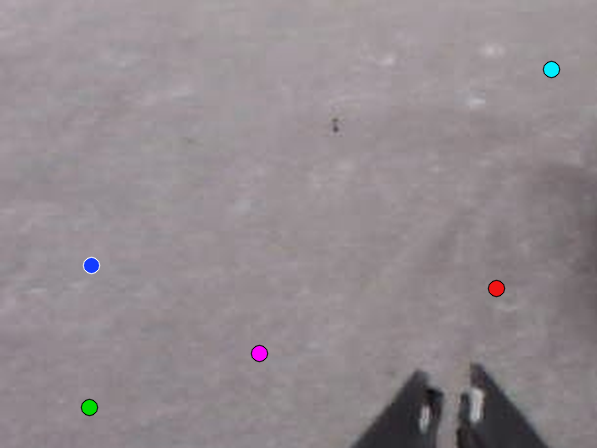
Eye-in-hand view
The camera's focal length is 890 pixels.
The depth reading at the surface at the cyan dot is 497 millimetres.
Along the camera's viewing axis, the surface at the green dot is 320 millimetres out.
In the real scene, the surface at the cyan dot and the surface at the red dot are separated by 208 millimetres, point to point.
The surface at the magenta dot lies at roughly 329 millimetres from the camera.
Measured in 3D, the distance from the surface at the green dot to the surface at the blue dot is 89 millimetres.
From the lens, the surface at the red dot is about 337 millimetres away.
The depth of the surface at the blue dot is 394 millimetres.
